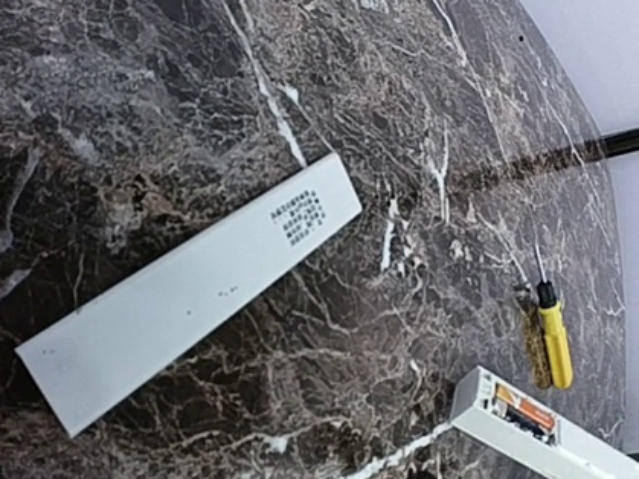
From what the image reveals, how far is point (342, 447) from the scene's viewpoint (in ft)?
0.67

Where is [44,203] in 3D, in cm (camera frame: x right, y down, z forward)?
(-7.5, -1.0, 13.0)

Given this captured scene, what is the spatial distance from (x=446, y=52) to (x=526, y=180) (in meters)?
0.14

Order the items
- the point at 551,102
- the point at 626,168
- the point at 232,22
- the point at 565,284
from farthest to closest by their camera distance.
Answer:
the point at 626,168
the point at 551,102
the point at 565,284
the point at 232,22

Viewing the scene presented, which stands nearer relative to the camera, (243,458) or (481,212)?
(243,458)

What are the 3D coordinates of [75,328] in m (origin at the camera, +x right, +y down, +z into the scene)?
(-0.063, 0.024, 0.125)

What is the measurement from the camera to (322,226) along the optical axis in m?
0.20

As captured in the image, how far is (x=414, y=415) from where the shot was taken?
0.805ft

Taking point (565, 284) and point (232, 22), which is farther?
point (565, 284)

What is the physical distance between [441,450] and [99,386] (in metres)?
0.20

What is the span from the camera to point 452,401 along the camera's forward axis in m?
0.28

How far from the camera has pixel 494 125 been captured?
38.9 cm

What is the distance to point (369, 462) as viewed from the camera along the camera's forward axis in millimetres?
217

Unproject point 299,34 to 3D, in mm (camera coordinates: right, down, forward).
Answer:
(-7, -93, 226)

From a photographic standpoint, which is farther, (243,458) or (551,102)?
(551,102)

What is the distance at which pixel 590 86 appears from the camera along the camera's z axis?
748 mm

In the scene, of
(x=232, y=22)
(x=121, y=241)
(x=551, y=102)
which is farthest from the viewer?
(x=551, y=102)

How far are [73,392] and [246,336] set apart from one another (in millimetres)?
67

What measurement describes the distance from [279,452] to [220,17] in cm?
16.7

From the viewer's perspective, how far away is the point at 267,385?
18.0 cm

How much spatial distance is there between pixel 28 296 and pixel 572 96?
2.412 ft

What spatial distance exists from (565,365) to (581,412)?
0.14 metres

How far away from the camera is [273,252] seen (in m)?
0.18
